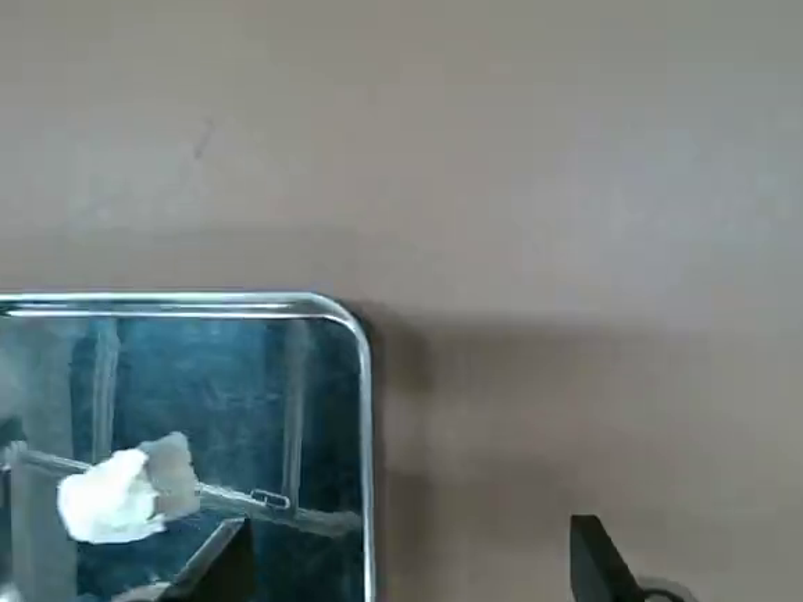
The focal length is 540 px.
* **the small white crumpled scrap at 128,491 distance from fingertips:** 0.180 meters
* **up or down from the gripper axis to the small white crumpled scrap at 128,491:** down
